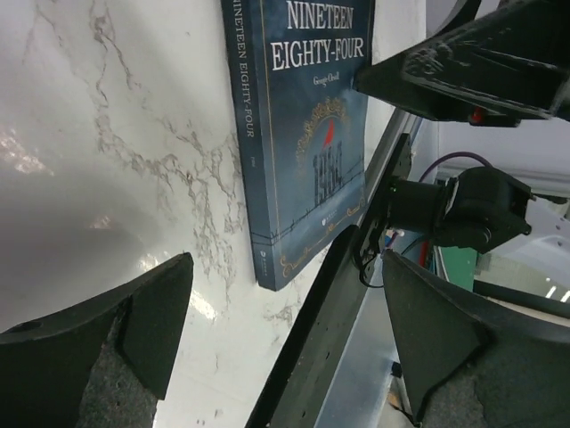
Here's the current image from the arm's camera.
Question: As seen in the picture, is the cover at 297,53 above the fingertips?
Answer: yes

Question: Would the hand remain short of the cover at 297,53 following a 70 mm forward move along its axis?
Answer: yes

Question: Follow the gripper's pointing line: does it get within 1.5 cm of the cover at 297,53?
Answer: no

